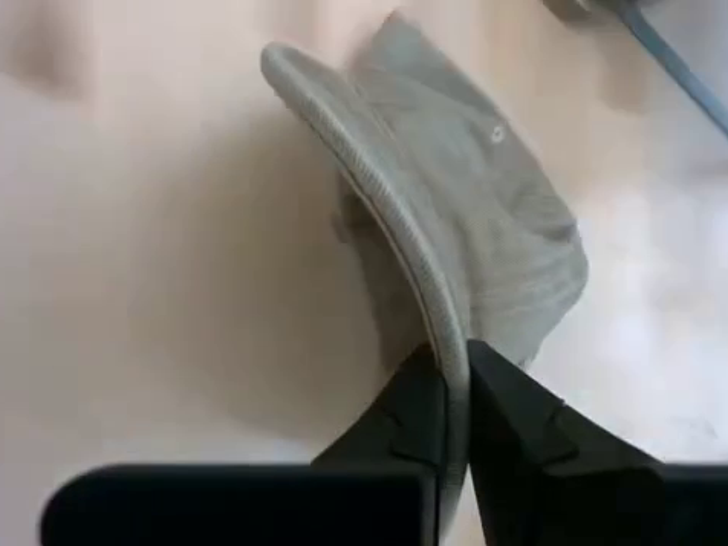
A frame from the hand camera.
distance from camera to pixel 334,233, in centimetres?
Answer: 22.1
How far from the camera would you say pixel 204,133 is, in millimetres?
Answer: 195
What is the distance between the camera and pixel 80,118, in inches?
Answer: 6.9
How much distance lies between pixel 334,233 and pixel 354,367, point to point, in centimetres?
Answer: 6.2
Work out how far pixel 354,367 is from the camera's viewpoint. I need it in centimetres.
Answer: 22.7
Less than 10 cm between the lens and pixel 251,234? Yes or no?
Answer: no
